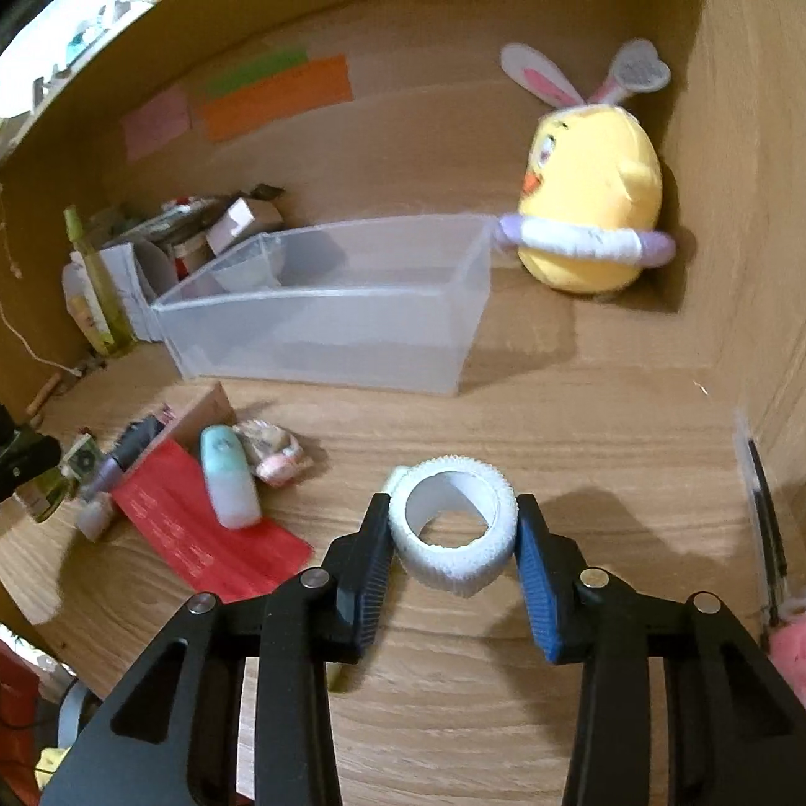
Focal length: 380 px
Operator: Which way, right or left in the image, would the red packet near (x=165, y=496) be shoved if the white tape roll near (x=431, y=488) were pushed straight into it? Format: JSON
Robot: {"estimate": "left"}
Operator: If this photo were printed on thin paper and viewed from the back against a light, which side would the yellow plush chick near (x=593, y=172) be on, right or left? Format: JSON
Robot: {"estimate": "left"}
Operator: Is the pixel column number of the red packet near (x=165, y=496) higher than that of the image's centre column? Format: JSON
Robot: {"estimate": "no"}
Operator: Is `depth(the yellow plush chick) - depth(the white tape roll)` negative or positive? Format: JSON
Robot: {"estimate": "positive"}
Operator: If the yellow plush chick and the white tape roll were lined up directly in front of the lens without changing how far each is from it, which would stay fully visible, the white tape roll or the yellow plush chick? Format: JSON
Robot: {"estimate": "the white tape roll"}
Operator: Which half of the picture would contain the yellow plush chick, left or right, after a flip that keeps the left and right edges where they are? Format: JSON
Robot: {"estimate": "right"}
